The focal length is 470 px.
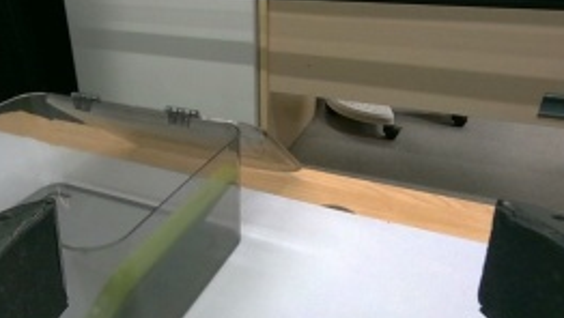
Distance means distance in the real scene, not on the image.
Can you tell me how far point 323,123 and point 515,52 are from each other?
0.931 metres

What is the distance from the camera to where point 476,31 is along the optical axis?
1262mm

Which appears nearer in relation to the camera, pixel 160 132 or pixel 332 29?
pixel 160 132

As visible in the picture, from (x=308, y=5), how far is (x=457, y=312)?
1185 millimetres

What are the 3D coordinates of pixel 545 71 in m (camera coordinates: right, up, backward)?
(0.648, 0.214, -1.252)

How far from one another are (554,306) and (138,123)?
35.5 cm

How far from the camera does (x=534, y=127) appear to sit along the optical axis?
6.802 feet

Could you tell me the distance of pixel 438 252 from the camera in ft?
1.241

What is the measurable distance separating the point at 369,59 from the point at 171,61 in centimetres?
66.1

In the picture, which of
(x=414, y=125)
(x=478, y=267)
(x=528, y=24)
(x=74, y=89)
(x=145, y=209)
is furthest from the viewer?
(x=414, y=125)

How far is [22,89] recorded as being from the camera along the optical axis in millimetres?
1513

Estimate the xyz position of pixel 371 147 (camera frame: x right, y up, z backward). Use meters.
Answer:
(0.344, 0.043, -1.898)

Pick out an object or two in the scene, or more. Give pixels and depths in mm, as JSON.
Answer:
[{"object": "thin green strip", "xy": [156, 254], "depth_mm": 259}]

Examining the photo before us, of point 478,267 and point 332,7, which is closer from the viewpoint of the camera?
point 478,267

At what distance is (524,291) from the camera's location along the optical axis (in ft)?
0.287

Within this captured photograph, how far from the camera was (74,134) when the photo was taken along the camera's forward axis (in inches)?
16.76

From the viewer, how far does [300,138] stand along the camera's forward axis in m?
1.956

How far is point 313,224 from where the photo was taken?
0.408 m
